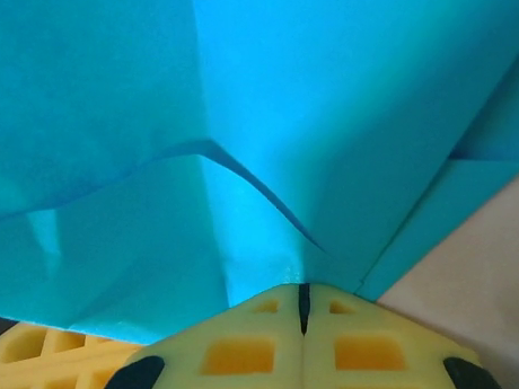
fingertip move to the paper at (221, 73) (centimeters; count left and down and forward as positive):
[+1.3, -5.2, -0.2]
